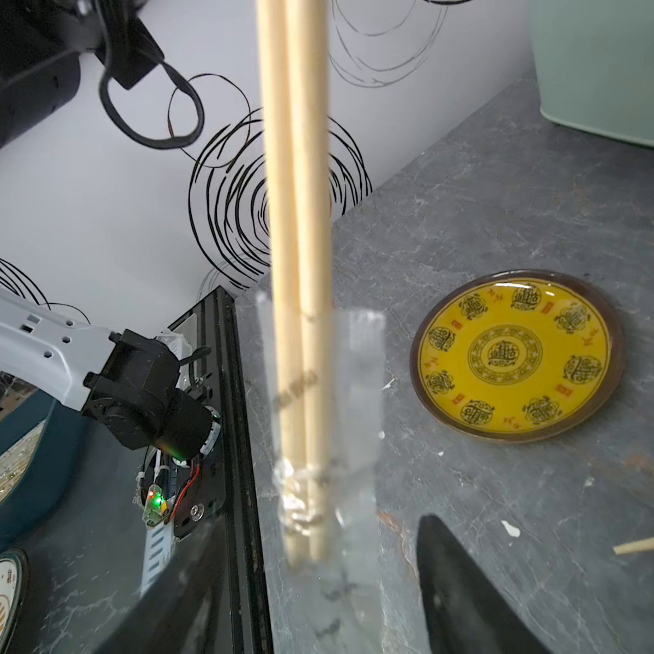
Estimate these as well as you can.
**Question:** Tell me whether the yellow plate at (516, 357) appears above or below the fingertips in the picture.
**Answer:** above

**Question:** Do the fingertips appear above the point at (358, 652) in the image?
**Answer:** yes

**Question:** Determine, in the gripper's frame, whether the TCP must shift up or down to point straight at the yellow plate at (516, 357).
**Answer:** down

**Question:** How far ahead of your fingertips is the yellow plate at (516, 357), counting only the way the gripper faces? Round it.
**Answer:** 19cm

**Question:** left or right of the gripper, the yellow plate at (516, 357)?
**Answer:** right

